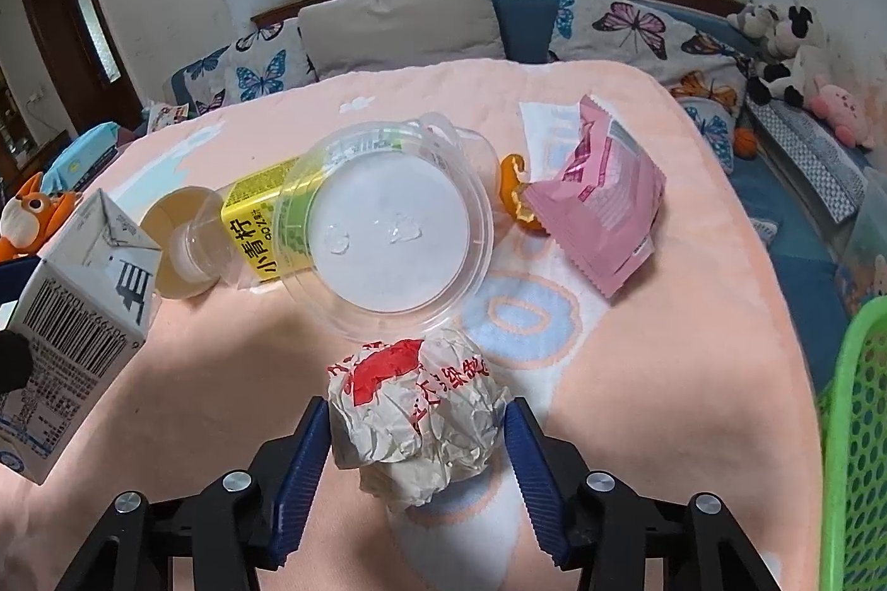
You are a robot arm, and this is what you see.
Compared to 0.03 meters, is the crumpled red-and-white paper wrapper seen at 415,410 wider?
yes
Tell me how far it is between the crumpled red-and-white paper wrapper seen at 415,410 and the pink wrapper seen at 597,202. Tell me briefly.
Looks like 0.111 meters.
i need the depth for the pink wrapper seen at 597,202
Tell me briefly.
Roughly 0.143 meters from the viewpoint.
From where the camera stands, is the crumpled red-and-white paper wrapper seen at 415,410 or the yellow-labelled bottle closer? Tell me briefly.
Closer: the crumpled red-and-white paper wrapper
